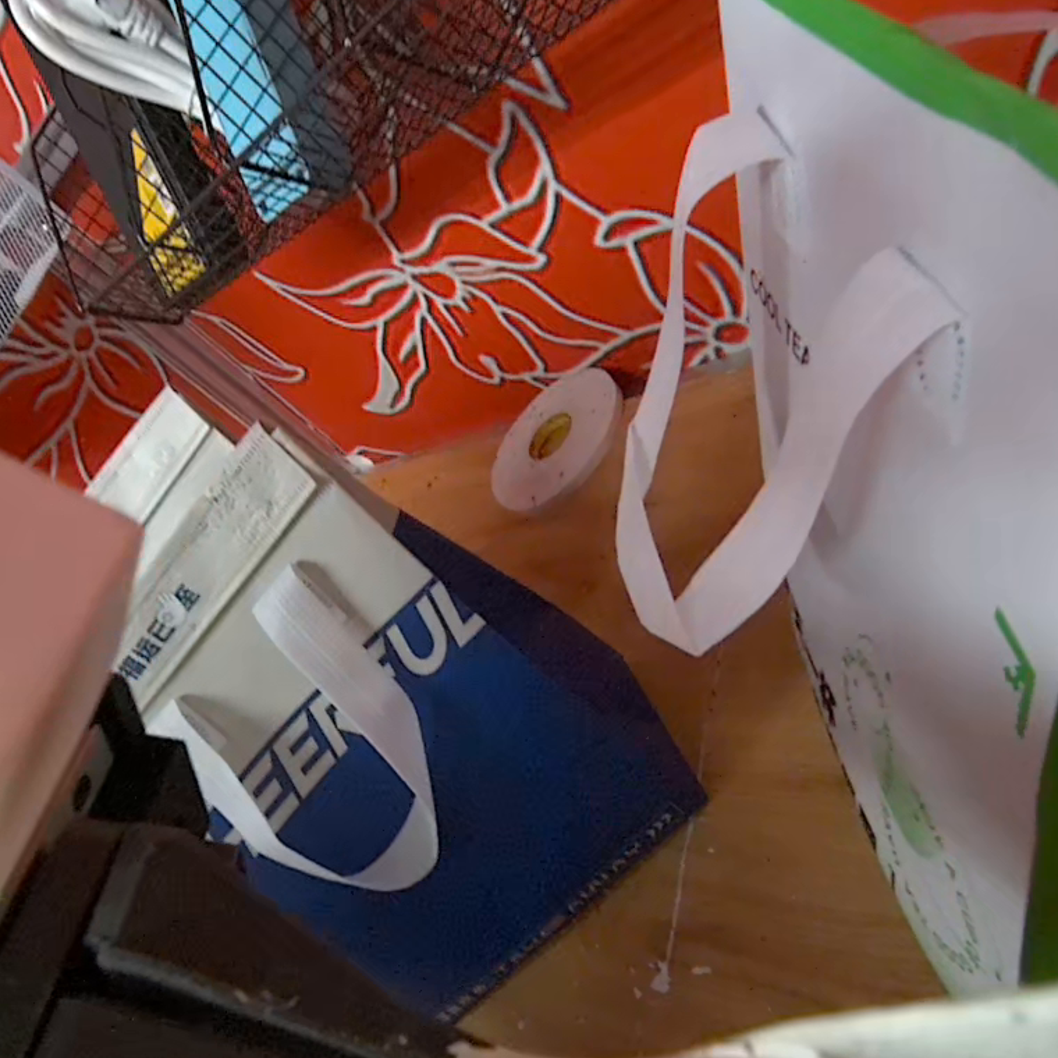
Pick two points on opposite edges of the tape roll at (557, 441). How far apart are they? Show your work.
Real size ≈ 11.9 cm
Opposite edges: (501, 503), (614, 382)
Size in pixels = √((614 - 501)² + (503 - 382)²) = 166 px
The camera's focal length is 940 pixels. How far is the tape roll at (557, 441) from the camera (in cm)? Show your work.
Depth = focal length · real size / size in pixels = 940 · 11.9 / 166 = 67.4 cm
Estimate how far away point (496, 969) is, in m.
0.481
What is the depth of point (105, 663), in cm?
8.4
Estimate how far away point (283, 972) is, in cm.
13.5
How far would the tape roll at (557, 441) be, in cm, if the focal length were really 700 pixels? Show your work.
Depth = focal length · real size / size in pixels = 700 · 11.9 / 166 = 50.2 cm
